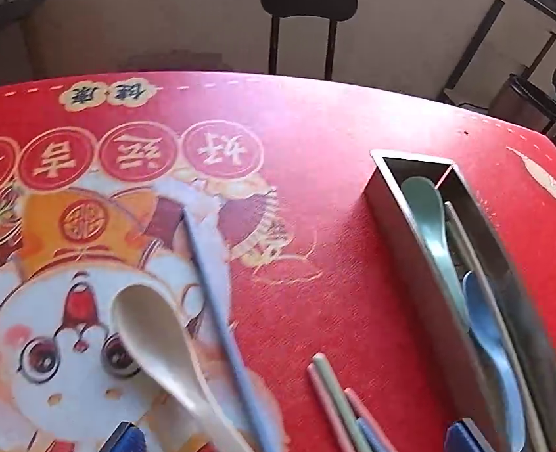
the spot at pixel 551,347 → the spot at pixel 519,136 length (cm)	44.8
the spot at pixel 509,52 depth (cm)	129.5
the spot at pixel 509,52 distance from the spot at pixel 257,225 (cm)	151.3
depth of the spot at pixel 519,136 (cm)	57.5
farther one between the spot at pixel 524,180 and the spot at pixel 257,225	spot at pixel 524,180
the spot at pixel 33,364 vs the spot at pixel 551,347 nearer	spot at pixel 33,364
